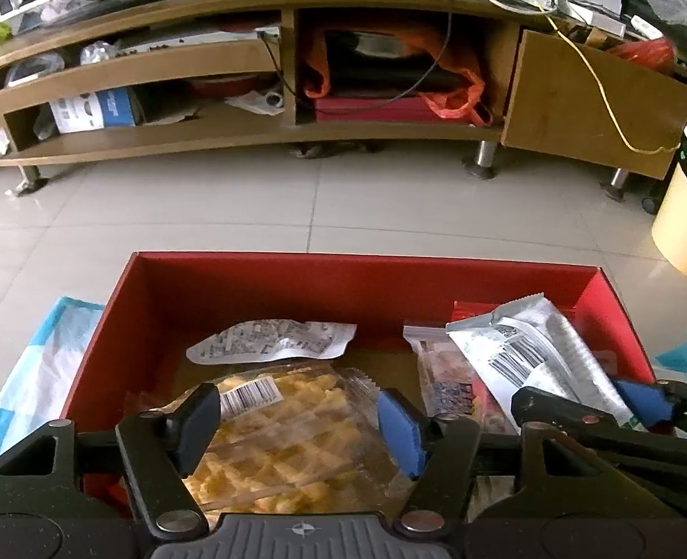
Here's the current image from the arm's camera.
[INFO] lens-to-long TV cabinet at pixel <248, 55> distance (inches): 23.4
[INFO] camera-to-point <382, 375> distance (inches): 9.5
[INFO] measured depth of point <561, 225> (inches): 30.4
[INFO] depth reading for point <115, 246> (inches): 27.5
[INFO] point <26, 432> z-depth (inches): 7.5
[INFO] range to point <635, 298> (inches): 25.6
